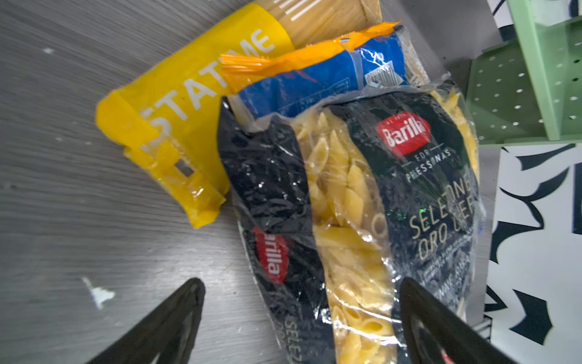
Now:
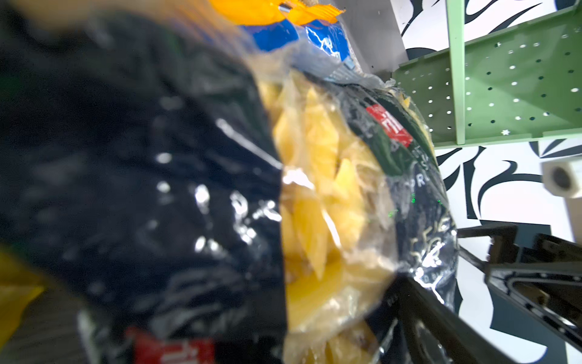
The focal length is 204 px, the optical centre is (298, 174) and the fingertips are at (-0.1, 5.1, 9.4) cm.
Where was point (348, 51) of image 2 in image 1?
[402, 56]
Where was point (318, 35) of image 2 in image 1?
[371, 52]
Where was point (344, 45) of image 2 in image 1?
[398, 52]
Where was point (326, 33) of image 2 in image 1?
[379, 49]
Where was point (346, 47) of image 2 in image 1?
[400, 53]
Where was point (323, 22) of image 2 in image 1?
[378, 38]
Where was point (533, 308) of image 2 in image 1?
out of view
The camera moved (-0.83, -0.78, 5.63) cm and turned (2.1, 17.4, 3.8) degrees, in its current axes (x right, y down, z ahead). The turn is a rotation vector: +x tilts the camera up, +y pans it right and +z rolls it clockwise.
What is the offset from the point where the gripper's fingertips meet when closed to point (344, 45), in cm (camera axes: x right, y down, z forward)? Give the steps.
In image 1: (398, 52)
Lens distortion: small, but non-square pixels can throw off triangulation
Depth by eye ≈ 15.7 cm
Right of the camera ≈ 3.5 cm
Down from the camera ≈ -9.3 cm
From the fingertips = (right, down, depth) − fingertips = (3.5, -9.3, 15.7) − (-0.1, 5.1, 9.4) = (3.6, -14.4, 6.3) cm
Between the fingers? no
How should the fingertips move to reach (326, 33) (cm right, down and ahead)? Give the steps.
In image 1: (379, 49)
Lens distortion: small
Corrected for the turn = (379, 49) rotated by (-2.1, -17.4, -3.8) degrees = (305, 64)
Shift in y = 64 − 33 = 31 px
Pixels from centre = 64 − 174 = -110 px
Depth = (focal length × move down − pixels from centre × move ahead) ÷ shift = (204 × (-0.78) − (-110) × 5.63) ÷ 31 = (-159.12 − (-619.3)) ÷ 31 = 460.18 ÷ 31 = 14.8 cm
Right of the camera ≈ 2.0 cm
Down from the camera ≈ -9.5 cm
From the fingertips = (right, down, depth) − fingertips = (2.0, -9.5, 14.8) − (-0.1, 5.1, 9.4) = (2.1, -14.6, 5.4) cm
Between the fingers? no
